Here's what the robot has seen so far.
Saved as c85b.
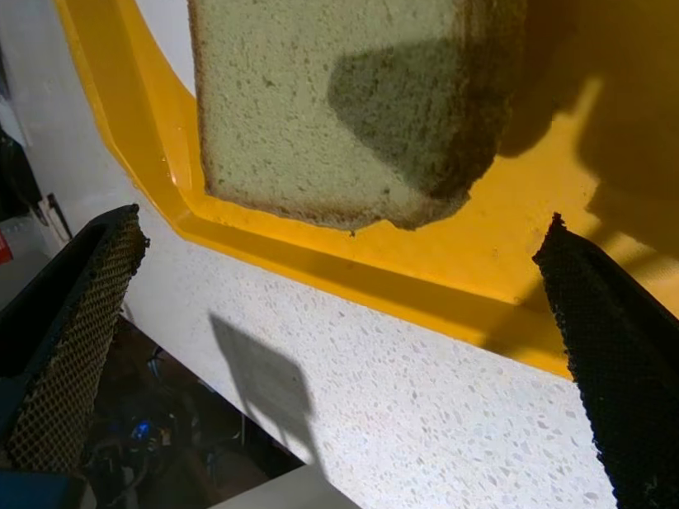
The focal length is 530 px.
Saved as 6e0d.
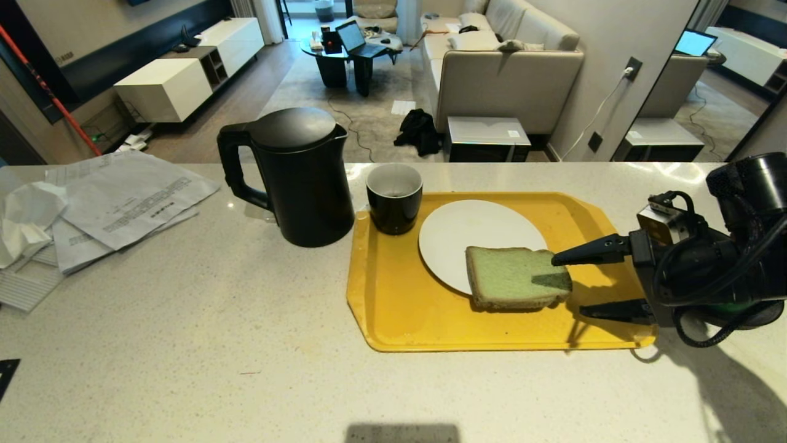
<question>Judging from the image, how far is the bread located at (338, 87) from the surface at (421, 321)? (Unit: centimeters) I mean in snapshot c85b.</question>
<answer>8.6</answer>
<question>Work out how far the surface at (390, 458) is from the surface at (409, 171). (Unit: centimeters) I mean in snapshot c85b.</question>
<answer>18.6</answer>
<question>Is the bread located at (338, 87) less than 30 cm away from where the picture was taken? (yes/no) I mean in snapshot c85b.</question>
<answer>Yes.</answer>
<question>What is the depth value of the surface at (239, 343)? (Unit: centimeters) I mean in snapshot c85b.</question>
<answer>36.2</answer>
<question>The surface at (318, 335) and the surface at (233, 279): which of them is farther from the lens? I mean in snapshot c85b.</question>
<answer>surface at (233, 279)</answer>
